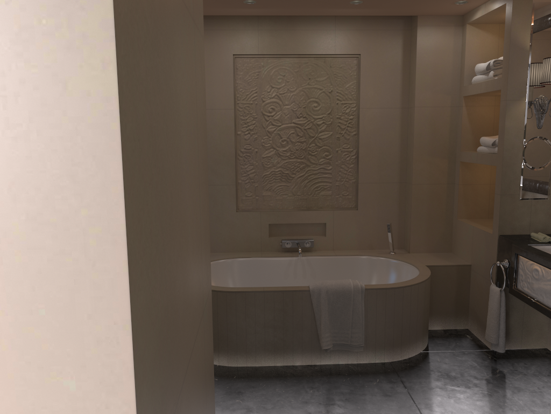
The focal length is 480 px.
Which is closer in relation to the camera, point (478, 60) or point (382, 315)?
point (382, 315)

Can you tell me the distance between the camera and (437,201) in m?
4.07

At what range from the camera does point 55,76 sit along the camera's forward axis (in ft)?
1.40

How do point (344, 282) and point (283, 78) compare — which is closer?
point (344, 282)

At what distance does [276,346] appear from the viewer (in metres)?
3.24

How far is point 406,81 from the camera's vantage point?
160 inches

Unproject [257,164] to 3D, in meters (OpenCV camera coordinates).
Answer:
(-0.16, -0.37, 4.13)

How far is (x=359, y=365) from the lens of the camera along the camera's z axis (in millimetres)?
3261

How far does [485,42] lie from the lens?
3.82 m

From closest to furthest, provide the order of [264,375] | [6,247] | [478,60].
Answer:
[6,247] → [264,375] → [478,60]

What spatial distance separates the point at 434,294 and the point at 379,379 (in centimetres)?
102

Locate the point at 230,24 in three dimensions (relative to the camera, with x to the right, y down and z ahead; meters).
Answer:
(-0.37, -1.50, 3.93)

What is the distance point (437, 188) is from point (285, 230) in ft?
4.43

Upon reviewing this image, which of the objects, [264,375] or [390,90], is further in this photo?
[390,90]

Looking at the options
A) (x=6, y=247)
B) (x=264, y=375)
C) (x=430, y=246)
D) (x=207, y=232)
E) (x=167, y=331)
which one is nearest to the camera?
(x=6, y=247)

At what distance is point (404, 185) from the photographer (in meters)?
4.19

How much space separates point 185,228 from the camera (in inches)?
32.8

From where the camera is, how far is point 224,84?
3997 millimetres

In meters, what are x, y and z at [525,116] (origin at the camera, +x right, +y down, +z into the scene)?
(1.69, -0.61, 3.23)

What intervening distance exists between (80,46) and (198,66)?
669mm

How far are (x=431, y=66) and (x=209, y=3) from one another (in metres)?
1.84

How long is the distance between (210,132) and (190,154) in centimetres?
321

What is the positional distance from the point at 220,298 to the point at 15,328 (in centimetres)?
279
